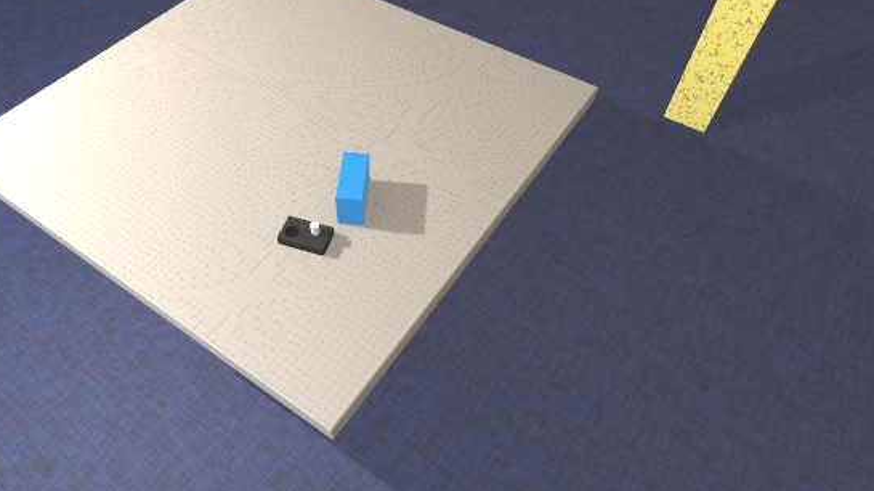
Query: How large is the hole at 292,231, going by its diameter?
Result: 2.0cm
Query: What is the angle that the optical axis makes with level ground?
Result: 53 deg
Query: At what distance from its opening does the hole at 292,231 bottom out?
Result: 1.1cm
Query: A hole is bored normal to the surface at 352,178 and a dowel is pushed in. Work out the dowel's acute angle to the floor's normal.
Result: 0 deg
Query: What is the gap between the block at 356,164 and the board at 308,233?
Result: 1.9cm
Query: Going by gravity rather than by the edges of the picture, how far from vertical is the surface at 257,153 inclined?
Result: 90 deg
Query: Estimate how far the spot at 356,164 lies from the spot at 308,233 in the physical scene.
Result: 11.9cm
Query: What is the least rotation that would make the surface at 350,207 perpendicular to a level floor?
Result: 1 deg
